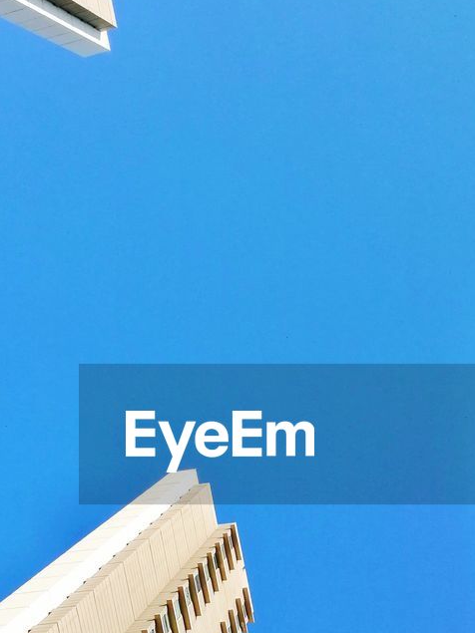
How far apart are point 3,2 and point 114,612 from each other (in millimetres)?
38652

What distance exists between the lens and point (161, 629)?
128 ft

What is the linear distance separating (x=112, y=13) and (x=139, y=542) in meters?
49.7

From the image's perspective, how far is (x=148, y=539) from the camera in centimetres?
4227

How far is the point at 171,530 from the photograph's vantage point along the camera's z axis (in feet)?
148

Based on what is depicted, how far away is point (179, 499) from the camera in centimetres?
5013

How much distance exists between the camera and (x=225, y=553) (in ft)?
170

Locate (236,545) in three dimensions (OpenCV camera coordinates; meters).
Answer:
(-0.08, 12.83, 54.27)

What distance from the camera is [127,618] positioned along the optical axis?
123 ft

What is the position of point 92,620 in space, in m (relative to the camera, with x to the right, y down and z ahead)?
(-5.16, 10.81, 34.13)

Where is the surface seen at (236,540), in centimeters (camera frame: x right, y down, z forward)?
(-8, 1258, 5440)

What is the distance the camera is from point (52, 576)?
1417 inches

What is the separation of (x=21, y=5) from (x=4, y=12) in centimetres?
128

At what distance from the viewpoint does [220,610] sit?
160ft

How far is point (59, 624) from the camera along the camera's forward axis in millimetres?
31317
